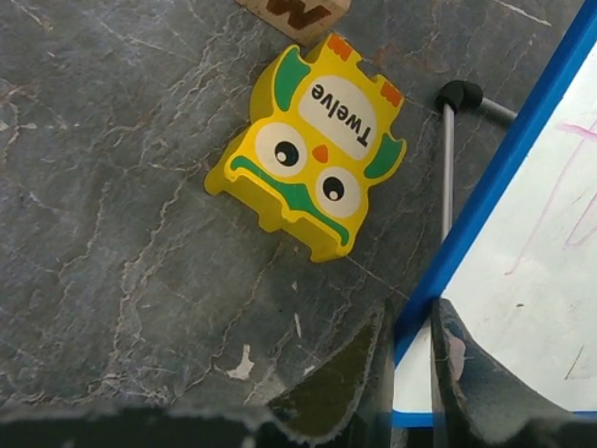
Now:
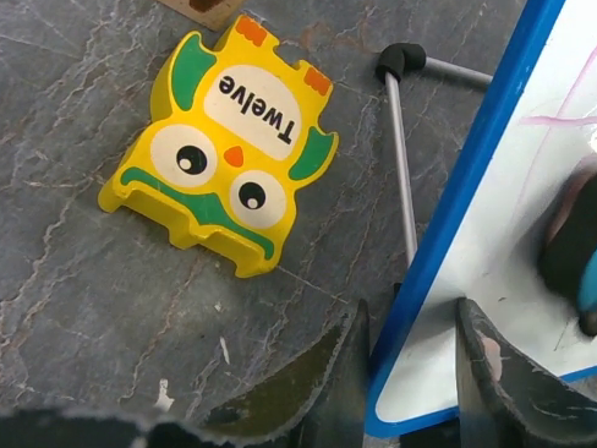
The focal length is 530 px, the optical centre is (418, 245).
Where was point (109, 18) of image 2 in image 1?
[222, 31]
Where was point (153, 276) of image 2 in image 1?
[244, 253]
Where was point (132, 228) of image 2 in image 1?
[229, 210]
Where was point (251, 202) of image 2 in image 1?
[332, 194]
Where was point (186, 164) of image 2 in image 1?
[282, 157]
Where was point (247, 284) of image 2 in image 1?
[319, 269]
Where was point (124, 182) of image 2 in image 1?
[233, 168]
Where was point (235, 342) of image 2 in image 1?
[307, 318]
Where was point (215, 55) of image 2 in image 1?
[310, 66]
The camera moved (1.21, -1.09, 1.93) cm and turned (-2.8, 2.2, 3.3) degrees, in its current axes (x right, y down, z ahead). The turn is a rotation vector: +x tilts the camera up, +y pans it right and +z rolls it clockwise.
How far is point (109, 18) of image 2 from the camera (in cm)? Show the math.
Same point in image 1: (222, 31)
Lens distortion: small
Corrected for the turn = (222, 31) rotated by (2.8, -2.2, -3.3) degrees = (181, 9)
Disparity in x = 181 − 109 = 72 px
Pixels from centre = 181 − 418 = -237 px
Depth = (focal length × move right − pixels from centre × move ahead) / disparity = (530 × 1.21 − (-237) × 1.93) / 72 = (641.3 − (-457.41)) / 72 = 1098.71 / 72 = 15.3 cm
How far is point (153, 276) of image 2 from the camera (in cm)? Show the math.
Same point in image 1: (244, 253)
Lens distortion: small
Corrected for the turn = (244, 253) rotated by (2.8, -2.2, -3.3) degrees = (221, 238)
Disparity in x = 221 − 153 = 68 px
Pixels from centre = 221 − 418 = -197 px
Depth = (focal length × move right − pixels from centre × move ahead) / disparity = (530 × 1.21 − (-197) × 1.93) / 68 = (641.3 − (-380.21)) / 68 = 1021.51 / 68 = 15.0 cm
